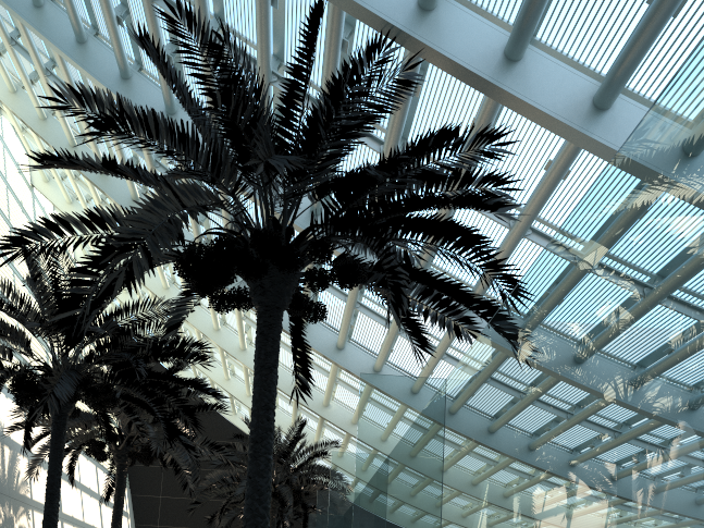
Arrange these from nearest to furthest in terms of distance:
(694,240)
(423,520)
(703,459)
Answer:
(703,459), (694,240), (423,520)

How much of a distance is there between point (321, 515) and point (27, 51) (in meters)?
12.9

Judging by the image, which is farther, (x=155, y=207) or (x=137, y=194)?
(x=137, y=194)

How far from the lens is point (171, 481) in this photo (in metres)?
38.0

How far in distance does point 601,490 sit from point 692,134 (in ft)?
3.25

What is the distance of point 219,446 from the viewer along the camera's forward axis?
67.2 feet

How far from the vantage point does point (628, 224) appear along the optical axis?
2.75 meters

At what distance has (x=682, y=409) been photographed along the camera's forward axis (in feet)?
7.25

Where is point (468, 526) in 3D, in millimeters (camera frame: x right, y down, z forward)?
(570, 1260, 4483)

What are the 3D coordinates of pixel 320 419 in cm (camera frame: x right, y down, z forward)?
(-95, 472, 2872)

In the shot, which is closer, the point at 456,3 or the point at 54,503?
the point at 456,3

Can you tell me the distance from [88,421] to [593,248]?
17085 millimetres

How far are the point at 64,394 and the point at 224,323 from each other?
15101 millimetres

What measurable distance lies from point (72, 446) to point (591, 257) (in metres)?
16.4

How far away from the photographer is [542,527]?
3229 millimetres

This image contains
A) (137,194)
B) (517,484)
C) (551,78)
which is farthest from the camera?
(137,194)

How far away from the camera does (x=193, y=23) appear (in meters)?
8.84

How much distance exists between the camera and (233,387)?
1295 inches

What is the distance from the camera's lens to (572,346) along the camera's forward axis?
3.13 meters

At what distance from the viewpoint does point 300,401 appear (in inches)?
1054

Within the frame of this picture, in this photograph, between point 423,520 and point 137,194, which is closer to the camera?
point 423,520

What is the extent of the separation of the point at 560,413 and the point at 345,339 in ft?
56.5

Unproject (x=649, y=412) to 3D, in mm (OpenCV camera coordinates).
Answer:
(752, 374, 2411)
